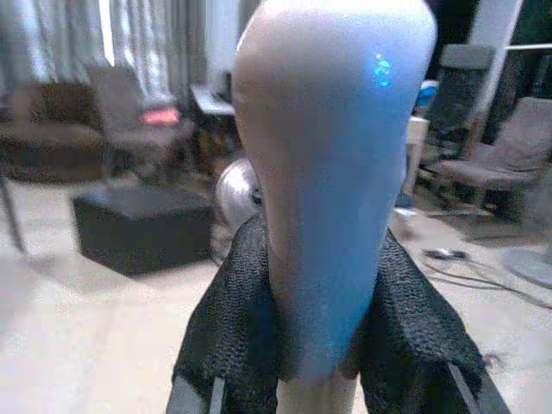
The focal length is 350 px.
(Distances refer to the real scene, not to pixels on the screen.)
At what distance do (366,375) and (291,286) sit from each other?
0.084 ft

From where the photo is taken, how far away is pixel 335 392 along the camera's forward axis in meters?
0.078

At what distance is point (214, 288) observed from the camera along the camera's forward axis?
0.074 metres

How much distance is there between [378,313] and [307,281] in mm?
16

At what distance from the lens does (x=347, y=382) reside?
0.248 ft

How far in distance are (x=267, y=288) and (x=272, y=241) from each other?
0.011m

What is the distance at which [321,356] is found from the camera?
0.067 m

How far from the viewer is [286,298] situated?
0.198ft

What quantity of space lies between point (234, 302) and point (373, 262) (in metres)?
0.025

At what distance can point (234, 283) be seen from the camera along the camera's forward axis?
0.064 metres

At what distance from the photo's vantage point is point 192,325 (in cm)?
6.9

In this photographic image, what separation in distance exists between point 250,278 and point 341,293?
1.7 cm

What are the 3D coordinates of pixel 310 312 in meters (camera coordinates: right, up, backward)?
(0.005, -0.018, -0.061)

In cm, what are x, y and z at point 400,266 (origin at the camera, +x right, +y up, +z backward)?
(2.3, -1.1, -6.7)

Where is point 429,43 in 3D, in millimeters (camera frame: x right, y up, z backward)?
(25, 27, -58)

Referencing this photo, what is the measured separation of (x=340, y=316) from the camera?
0.200 ft

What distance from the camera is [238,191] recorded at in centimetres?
142.8
